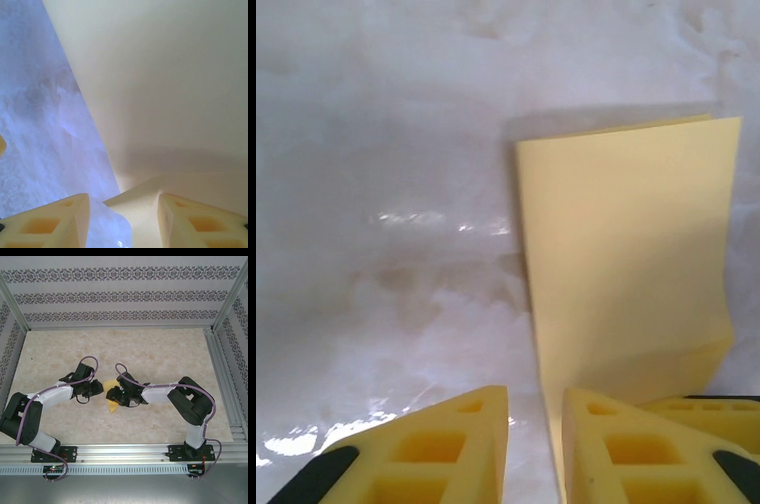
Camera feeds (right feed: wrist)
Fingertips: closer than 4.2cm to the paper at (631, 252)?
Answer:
No.
